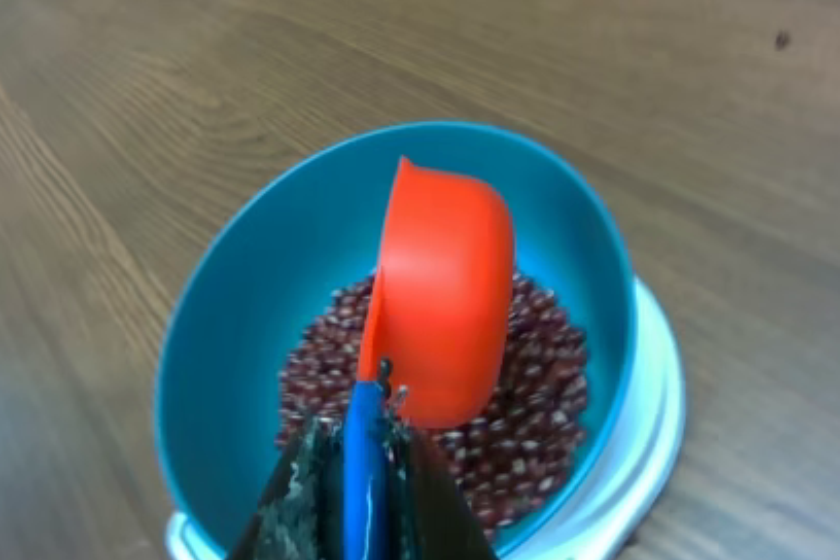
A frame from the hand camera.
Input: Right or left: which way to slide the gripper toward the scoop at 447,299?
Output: right
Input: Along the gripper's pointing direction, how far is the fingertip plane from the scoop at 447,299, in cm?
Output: 4.6 cm or so.
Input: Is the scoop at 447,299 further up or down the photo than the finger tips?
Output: In the photo, the scoop at 447,299 appears further up.
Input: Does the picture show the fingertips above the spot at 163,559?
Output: Yes.
